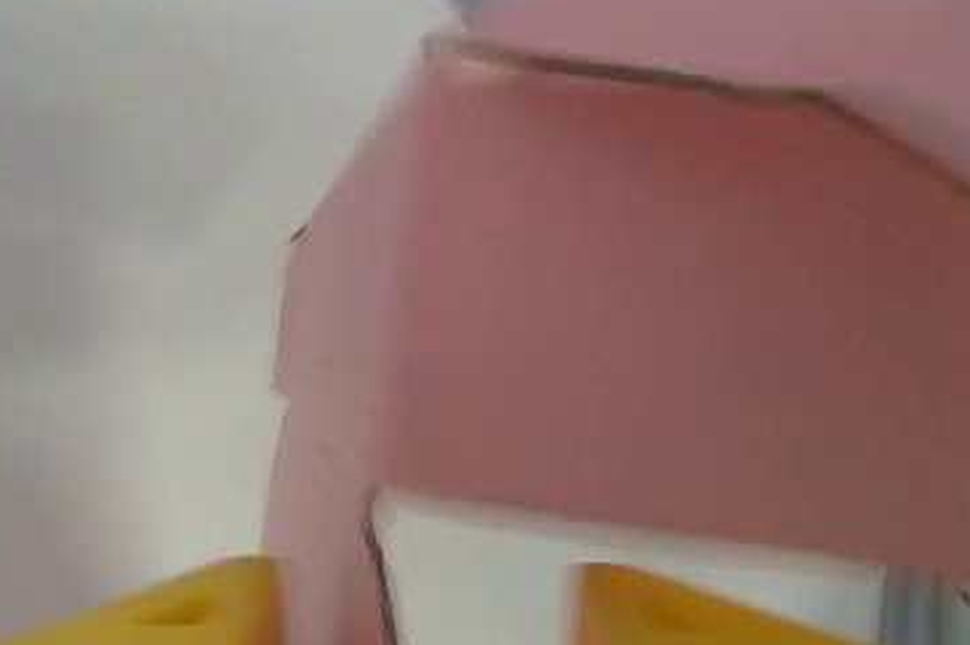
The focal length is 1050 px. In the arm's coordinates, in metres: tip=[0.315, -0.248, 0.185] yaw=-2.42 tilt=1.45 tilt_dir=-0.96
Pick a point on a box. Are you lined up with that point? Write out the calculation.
Box: at (707, 331)
Where the gripper would land if lowered vertically: (451, 611)
Error right in the picture ~ -0.004 m
Error up in the picture ~ 0.006 m
Picture right, in the arm's axes = (cos(yaw), sin(yaw)) = (cos(-2.42), sin(-2.42)) = (-0.751, -0.661)
Picture up, in the arm's axes = (-sin(yaw), cos(yaw)) = (0.661, -0.751)
Move = error right * picture right + error up * picture up = -0.004 * (-0.751, -0.661) + 0.006 * (0.661, -0.751) = (0.007, -0.002) m
Goal = tip + move = (0.315, -0.248) + (0.007, -0.002) = (0.322, -0.250) m
Length of the move = sqrt(0.007**2 + (-0.002)**2) = 0.007 m
Lined up (within 0.02 m)? 0.007 < 0.02, so yes
